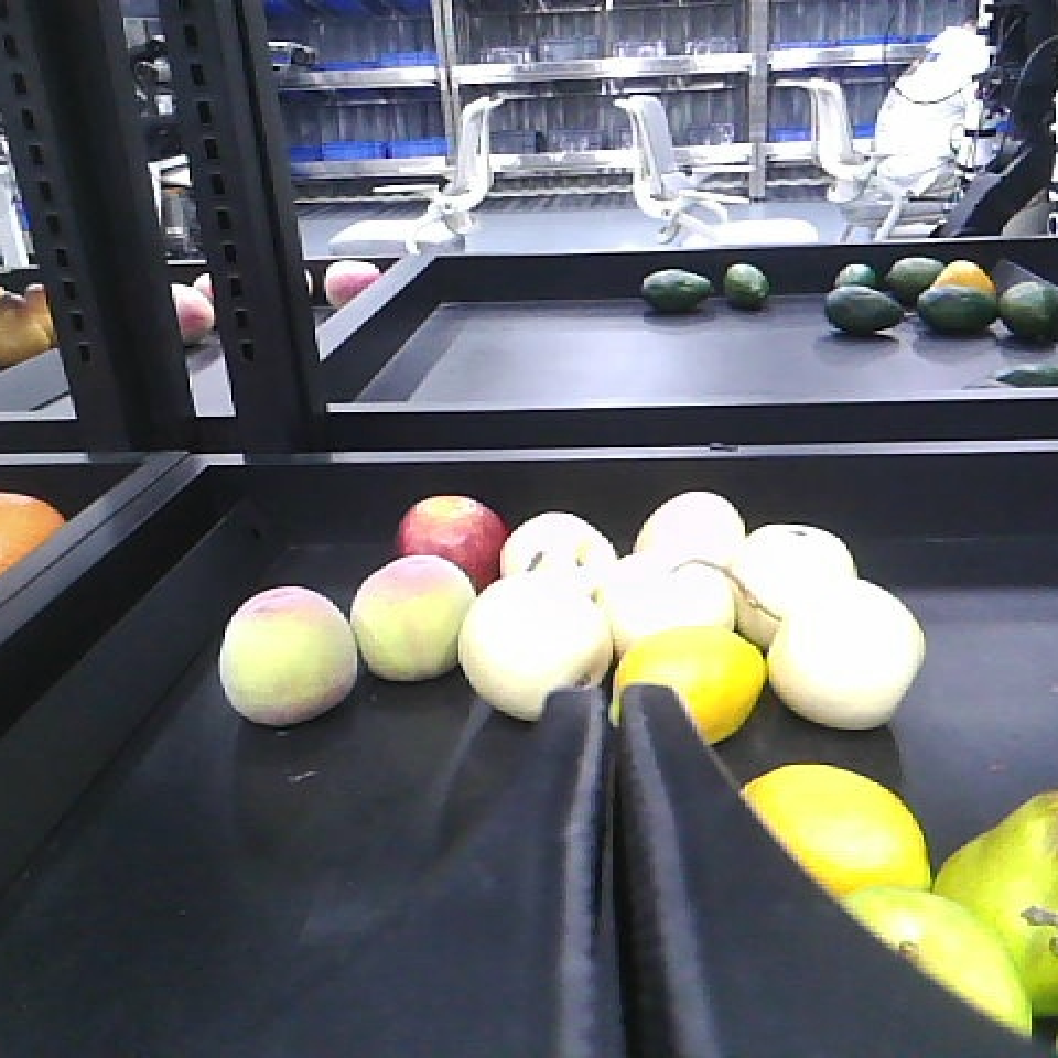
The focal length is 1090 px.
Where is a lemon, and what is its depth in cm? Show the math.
Pixel: (691, 673)
Edges: (619, 665), (761, 695)
Span in the image = √((761 - 619)² + (695 - 665)²) = 145 px
Real span ≈ 7.8 cm
Depth = focal length · real span / span in the image = 1090 · 7.8 / 145 = 58.6 cm
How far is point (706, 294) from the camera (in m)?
1.49
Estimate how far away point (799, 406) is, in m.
0.90
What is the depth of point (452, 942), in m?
0.07
